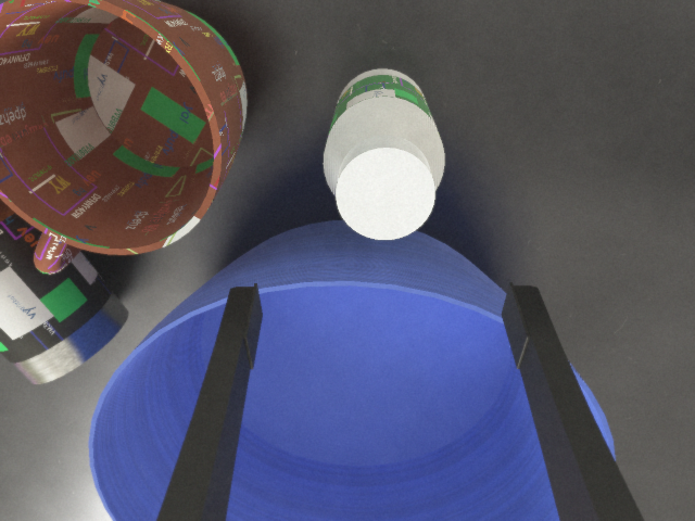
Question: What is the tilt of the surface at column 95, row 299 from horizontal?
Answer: 85°

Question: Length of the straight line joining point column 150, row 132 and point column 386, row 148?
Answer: 14.3 centimeters

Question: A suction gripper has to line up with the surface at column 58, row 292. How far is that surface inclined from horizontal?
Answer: 60°

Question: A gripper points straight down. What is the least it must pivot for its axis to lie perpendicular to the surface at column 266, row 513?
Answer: 76°

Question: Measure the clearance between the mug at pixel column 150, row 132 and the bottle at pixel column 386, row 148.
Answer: 3.3 centimeters

